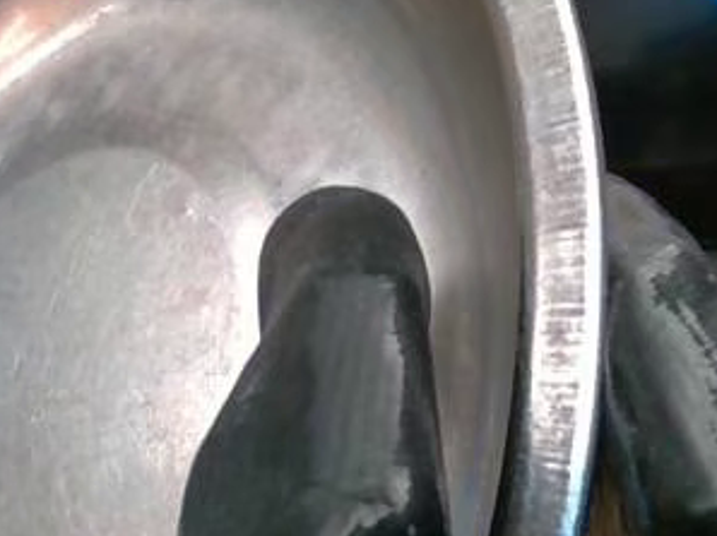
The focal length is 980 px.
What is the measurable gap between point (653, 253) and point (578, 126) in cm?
1.2

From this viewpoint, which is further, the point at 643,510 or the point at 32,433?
the point at 32,433

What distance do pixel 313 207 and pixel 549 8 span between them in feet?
0.094

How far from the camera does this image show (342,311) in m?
0.070

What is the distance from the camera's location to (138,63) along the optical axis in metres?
0.157

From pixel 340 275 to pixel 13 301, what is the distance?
99mm

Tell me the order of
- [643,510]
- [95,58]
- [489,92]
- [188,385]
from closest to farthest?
[643,510] < [489,92] < [188,385] < [95,58]

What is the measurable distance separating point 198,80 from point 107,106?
0.021m

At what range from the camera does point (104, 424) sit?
135 mm

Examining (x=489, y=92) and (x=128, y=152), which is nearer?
(x=489, y=92)

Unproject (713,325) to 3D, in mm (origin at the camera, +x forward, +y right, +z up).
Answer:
(67, 25, -4)

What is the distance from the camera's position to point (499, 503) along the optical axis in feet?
0.218

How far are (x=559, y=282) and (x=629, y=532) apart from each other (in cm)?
1.8

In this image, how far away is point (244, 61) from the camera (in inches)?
5.57

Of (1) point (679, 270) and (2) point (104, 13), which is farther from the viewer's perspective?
(2) point (104, 13)

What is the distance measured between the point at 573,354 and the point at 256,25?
9.0 centimetres

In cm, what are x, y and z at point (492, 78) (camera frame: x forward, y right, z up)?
(8.7, 1.2, 1.7)

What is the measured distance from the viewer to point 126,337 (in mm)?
138

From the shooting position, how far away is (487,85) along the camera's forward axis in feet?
0.292

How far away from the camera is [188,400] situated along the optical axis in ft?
0.422

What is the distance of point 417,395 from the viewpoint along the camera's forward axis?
0.065m

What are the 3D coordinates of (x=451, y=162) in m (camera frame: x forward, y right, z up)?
(0.108, 0.010, 0.012)

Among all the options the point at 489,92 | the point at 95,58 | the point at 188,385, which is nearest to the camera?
the point at 489,92
